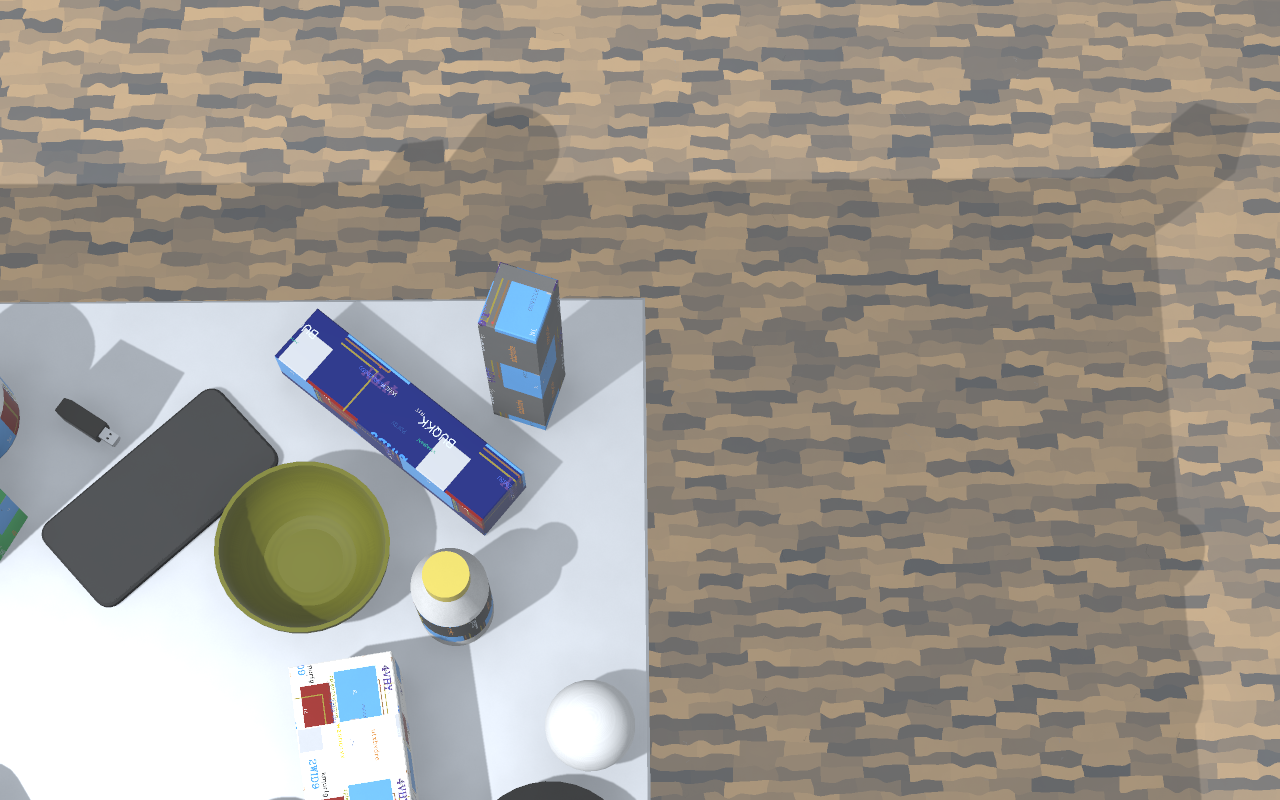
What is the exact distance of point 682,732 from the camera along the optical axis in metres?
2.42

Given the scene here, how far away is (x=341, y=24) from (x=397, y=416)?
121.6 cm

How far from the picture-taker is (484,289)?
2570 millimetres

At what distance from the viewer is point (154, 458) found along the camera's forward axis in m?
1.57

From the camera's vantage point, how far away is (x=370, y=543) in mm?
1549

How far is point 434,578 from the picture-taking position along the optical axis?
4.757ft

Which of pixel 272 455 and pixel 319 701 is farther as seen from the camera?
pixel 272 455

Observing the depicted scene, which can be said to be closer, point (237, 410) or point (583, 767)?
point (583, 767)

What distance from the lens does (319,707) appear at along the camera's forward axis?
4.778 feet

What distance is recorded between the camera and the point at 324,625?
4.921 feet

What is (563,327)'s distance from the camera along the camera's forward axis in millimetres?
1611

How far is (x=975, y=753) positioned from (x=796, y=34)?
2.785 feet

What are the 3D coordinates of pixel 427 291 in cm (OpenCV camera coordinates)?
(-23.7, -12.1, 256.8)

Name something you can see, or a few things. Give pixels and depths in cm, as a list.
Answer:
- box (523,345): 142.2 cm
- phone (158,497): 156.4 cm

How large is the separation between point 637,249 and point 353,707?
1.20 metres

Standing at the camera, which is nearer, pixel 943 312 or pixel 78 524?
pixel 78 524

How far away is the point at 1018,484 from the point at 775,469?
265 mm

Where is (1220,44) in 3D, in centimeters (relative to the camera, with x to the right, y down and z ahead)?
(67.2, -41.1, 266.6)
